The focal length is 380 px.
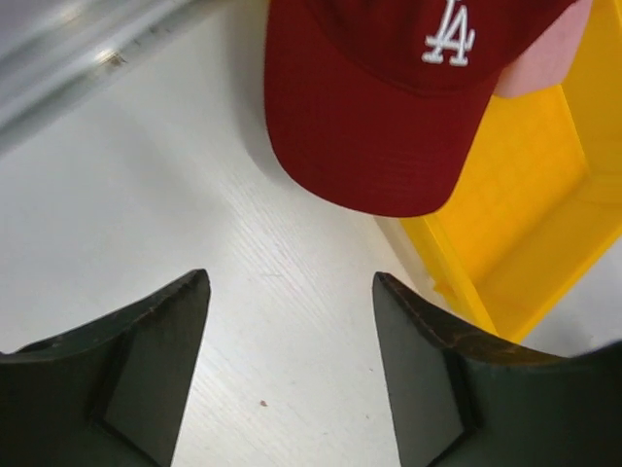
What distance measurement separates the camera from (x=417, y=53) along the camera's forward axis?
0.191 meters

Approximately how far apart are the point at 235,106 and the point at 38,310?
18.9cm

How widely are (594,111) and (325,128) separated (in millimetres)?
304

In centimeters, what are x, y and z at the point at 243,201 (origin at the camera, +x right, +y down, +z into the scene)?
(-4.4, -2.6, 28.2)

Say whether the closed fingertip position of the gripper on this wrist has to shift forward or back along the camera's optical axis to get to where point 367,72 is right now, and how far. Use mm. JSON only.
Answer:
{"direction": "forward", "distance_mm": 56}

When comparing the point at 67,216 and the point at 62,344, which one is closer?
the point at 62,344

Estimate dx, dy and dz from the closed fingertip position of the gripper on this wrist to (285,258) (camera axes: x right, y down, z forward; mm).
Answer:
(-9, 0, 151)

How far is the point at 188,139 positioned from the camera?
0.261m

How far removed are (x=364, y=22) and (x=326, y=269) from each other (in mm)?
185

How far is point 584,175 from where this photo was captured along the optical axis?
39.8 cm

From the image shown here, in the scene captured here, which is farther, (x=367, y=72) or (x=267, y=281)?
(x=267, y=281)

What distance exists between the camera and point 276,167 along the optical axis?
286 mm

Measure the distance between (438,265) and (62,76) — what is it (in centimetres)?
29.9

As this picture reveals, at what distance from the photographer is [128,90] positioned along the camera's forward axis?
24.3cm

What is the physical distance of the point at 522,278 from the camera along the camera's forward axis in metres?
0.355

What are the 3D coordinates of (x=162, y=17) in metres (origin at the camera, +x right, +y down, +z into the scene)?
(-0.091, -0.142, 0.244)

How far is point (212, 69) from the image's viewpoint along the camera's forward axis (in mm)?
259

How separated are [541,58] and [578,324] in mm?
318

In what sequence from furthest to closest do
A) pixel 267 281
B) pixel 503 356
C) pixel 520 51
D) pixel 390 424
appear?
pixel 390 424, pixel 267 281, pixel 520 51, pixel 503 356

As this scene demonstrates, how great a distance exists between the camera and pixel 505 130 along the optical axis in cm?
35.5

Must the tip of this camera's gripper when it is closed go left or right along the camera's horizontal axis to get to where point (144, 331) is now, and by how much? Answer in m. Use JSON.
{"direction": "left", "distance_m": 0.032}

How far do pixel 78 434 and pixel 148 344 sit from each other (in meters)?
0.026

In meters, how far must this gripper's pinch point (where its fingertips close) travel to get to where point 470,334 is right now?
0.077

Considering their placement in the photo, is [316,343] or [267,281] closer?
[267,281]

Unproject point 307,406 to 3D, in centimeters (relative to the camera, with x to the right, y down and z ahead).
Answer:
(0.3, 14.7, 33.0)

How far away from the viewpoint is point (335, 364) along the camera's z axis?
1.094ft

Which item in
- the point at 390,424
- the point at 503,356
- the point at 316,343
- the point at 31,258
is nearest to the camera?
the point at 503,356
